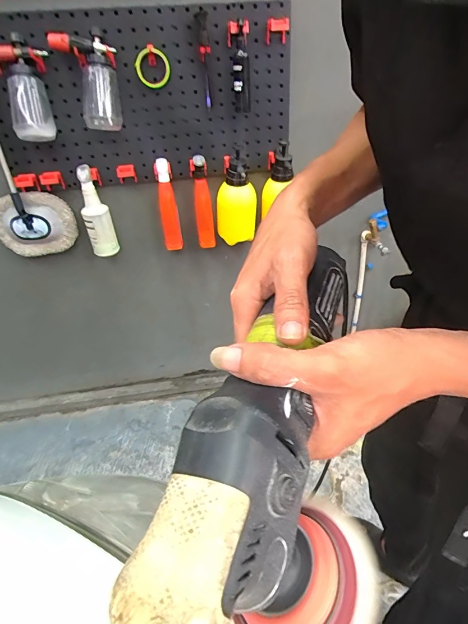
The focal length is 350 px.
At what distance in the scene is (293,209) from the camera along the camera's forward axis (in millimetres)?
294

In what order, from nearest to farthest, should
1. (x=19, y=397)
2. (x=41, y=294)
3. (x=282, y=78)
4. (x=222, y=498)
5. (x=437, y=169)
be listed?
(x=222, y=498), (x=437, y=169), (x=282, y=78), (x=41, y=294), (x=19, y=397)

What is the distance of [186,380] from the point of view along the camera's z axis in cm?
158.1

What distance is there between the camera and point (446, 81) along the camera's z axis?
0.202m

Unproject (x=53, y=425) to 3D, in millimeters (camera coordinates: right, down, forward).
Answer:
(-733, 460, 1406)

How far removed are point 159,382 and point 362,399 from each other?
1.401m

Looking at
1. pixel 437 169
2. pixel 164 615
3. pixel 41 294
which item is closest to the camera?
pixel 164 615

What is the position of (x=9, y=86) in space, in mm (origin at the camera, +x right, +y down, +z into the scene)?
(-568, -571, 878)

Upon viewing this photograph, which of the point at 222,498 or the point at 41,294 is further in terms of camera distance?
the point at 41,294

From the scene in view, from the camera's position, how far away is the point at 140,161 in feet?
3.544

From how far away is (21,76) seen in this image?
875 mm

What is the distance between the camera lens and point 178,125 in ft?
3.417

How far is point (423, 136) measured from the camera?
0.226 metres

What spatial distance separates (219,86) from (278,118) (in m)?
0.200

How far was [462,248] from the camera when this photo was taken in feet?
0.782

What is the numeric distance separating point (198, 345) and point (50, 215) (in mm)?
736

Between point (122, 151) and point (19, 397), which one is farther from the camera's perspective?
point (19, 397)

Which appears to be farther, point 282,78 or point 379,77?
point 282,78

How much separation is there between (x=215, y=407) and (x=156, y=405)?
1380 mm

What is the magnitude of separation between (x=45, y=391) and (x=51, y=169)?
0.884 m

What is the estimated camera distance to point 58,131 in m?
0.988

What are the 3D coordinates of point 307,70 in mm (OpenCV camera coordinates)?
(215, -703, 1013)

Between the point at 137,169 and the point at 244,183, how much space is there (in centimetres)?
33.7
